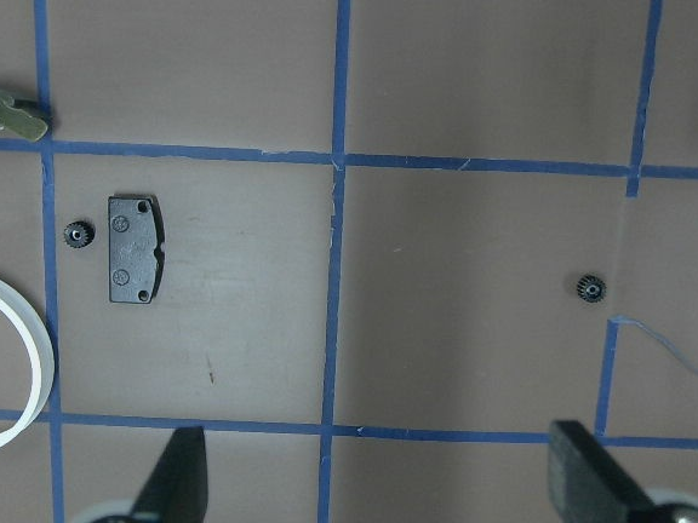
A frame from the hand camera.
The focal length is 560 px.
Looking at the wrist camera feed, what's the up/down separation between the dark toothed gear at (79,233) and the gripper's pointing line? Shift 2.4 cm up to line up.
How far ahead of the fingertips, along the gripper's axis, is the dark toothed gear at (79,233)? 30.5 cm from the fingertips.
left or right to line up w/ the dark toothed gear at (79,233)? Should be left.
